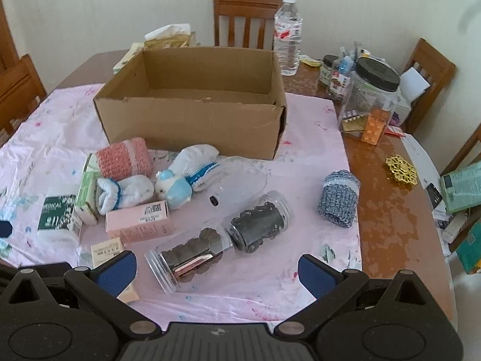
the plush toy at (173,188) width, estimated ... 5.3 cm.
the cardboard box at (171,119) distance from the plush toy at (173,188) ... 11.0 cm.
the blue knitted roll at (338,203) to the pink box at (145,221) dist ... 24.5 cm.
